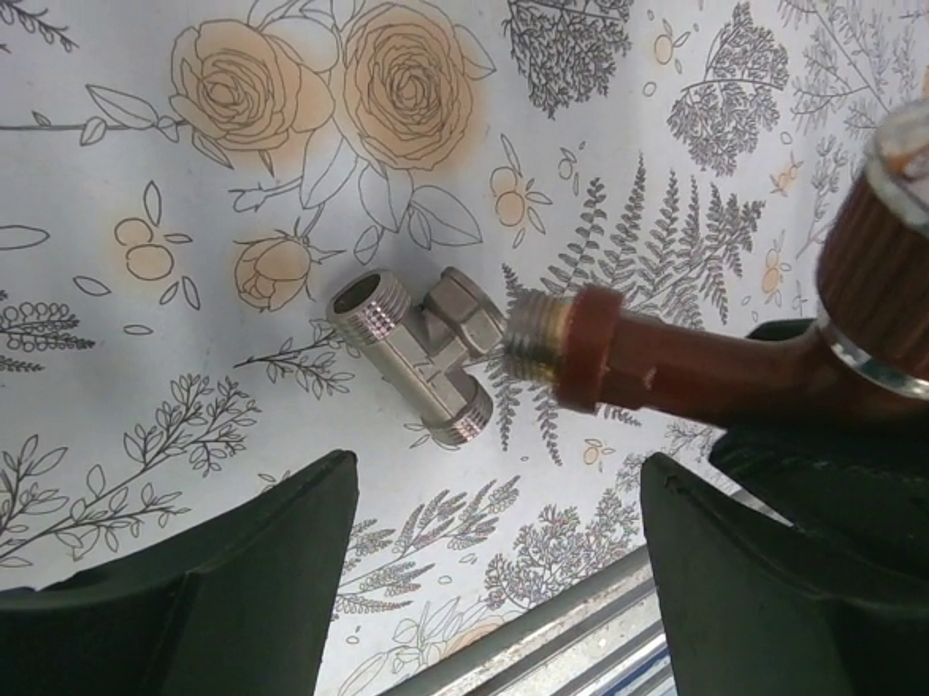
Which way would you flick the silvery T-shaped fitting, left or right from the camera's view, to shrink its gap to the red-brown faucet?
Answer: right
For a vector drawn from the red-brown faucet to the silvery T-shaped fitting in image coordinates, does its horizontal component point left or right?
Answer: left
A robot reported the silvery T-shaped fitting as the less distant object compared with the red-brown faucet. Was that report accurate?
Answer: no
